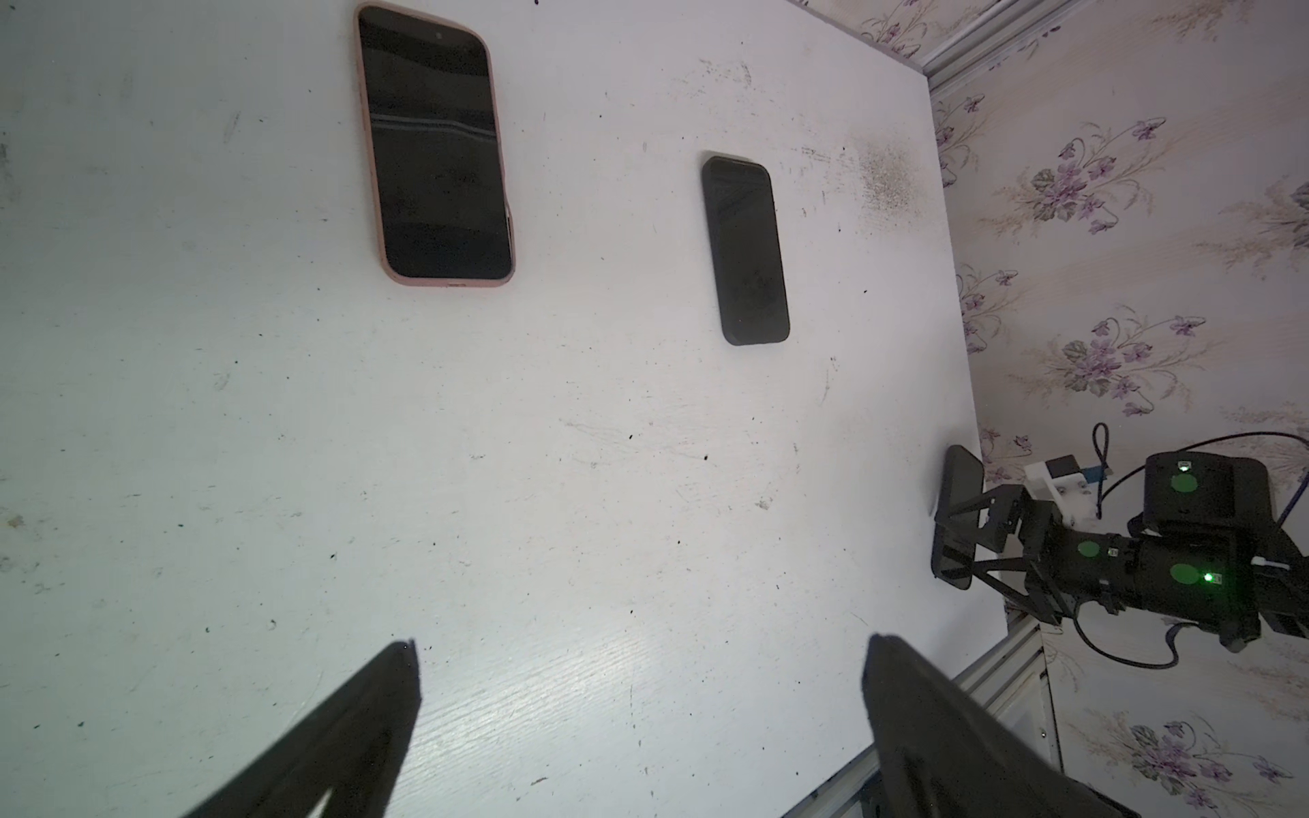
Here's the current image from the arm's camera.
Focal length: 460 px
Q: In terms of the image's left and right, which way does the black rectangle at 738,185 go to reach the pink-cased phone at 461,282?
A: left
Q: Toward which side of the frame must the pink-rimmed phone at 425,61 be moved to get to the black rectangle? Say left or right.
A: right
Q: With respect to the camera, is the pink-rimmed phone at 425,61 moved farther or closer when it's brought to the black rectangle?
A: farther
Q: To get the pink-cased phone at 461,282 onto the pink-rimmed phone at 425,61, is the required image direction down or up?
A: up
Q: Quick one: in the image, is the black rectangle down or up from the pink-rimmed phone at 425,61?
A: down
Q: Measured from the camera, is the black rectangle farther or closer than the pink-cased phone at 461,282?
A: farther
